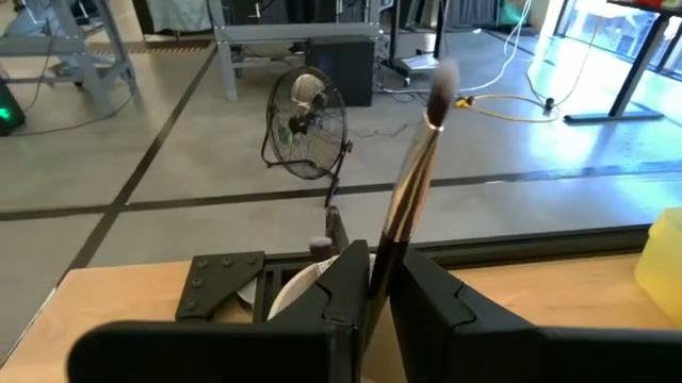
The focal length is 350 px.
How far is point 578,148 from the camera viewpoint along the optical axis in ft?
7.236

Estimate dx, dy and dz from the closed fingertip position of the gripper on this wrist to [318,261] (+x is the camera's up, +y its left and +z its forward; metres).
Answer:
(-0.016, 0.024, 0.071)

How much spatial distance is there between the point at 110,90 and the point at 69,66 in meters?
0.315

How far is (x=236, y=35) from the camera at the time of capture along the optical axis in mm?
2484

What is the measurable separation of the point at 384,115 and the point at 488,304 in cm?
257.1

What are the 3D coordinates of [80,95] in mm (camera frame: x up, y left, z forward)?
(836, 2207, 2855)

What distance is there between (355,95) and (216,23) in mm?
1127

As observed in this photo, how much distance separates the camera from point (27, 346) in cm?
25.2

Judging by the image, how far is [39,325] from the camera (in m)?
0.266

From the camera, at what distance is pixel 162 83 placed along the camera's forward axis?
3067mm

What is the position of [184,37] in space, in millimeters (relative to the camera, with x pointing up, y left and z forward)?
(1959, 1983, 4257)

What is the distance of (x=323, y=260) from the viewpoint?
7.03 inches

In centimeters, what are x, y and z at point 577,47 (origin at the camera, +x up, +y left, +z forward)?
(172.7, -271.8, 398.4)

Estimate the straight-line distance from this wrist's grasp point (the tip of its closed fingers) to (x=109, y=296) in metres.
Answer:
0.280

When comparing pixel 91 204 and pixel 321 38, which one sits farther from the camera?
pixel 321 38

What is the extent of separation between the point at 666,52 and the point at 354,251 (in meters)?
4.633

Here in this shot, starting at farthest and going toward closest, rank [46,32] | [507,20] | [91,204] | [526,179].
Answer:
[507,20] > [46,32] > [526,179] > [91,204]

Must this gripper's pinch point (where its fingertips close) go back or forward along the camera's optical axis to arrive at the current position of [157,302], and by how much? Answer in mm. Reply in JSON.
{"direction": "forward", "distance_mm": 170}

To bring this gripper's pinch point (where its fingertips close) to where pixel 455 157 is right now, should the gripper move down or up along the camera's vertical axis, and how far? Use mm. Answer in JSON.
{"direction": "up", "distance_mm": 243}

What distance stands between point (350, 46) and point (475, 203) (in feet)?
4.690

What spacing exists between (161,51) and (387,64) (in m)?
2.558

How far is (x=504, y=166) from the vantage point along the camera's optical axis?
6.640 ft

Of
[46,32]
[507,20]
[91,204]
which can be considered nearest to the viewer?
[91,204]

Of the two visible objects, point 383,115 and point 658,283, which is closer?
point 658,283

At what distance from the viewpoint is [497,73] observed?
10.766 feet

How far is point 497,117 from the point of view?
100.08 inches

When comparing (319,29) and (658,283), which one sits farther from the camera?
(319,29)
